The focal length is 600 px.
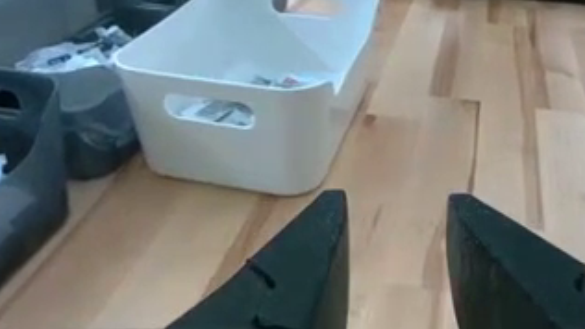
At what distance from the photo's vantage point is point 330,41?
1.666ft

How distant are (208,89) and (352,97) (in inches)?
5.06

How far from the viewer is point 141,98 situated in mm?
368

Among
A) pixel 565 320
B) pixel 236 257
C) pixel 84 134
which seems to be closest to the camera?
pixel 565 320

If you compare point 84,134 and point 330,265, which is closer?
point 330,265

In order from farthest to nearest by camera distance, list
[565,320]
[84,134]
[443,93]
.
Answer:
[443,93]
[84,134]
[565,320]

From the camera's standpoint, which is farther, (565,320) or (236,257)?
(236,257)

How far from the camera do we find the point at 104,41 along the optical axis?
0.483 meters

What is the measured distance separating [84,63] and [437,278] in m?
0.292

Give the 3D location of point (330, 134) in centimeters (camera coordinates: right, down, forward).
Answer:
(2.5, -2.0, 38.0)

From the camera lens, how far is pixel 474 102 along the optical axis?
18.65 inches

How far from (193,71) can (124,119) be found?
0.067 metres

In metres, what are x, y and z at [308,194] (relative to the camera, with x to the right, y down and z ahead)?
(0.011, 0.019, 0.385)

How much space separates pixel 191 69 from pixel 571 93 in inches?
12.29

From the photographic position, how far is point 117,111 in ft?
1.392

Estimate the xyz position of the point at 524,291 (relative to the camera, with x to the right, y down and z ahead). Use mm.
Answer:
(27, 15, 70)

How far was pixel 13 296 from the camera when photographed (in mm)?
330

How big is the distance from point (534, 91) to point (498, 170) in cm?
12.6

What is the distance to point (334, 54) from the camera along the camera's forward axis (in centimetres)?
50.9

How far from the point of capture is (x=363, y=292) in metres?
0.320

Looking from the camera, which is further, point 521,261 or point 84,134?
point 84,134

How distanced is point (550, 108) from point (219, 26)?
0.279 metres

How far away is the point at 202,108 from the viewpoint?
0.361 meters
